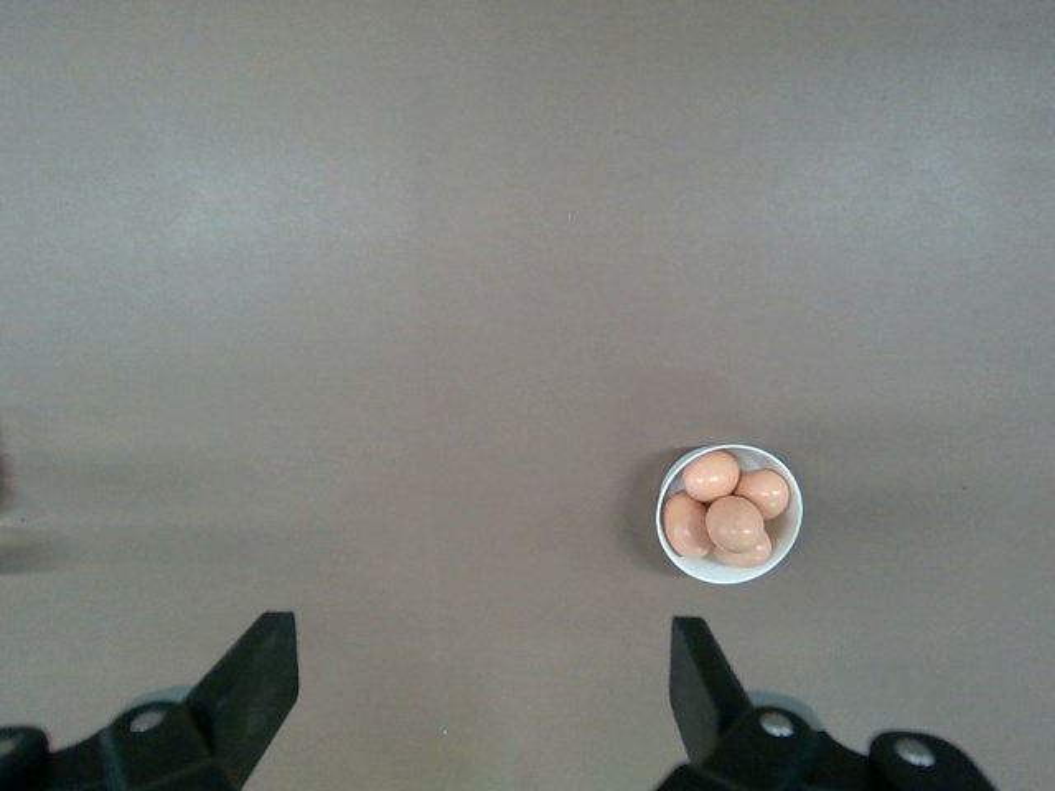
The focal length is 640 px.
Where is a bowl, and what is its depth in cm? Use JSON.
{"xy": [782, 528], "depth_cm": 52.3}
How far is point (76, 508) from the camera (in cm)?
56.2
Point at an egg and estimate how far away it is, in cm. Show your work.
Pixel: (683, 514)
Edges: (680, 491), (692, 558)
Size in pixels = √((692 − 680)² + (558 − 491)²) = 68 px
Actual size ≈ 5.4 cm
Distance = focal length × actual size / size in pixels = 640 × 5.4 / 68 = 50.8 cm
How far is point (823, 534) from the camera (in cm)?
56.5
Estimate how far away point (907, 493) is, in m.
0.559
